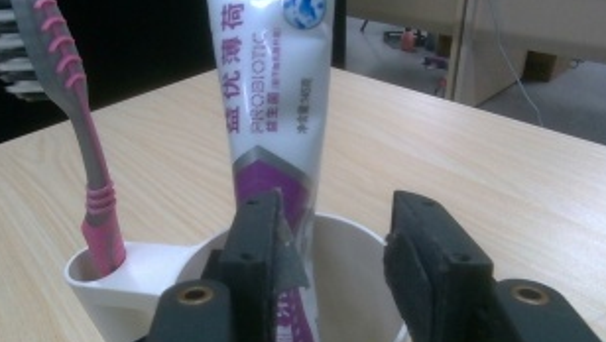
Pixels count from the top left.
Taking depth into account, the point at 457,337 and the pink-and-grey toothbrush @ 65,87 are 5 in apart.
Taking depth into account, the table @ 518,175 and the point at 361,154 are 5 in apart.
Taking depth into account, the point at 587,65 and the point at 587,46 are 36 in apart.
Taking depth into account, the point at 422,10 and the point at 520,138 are 65 in apart.
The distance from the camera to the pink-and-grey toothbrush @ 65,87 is 5 in.
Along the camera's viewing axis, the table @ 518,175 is 13 in out.
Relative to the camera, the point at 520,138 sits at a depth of 15 in.
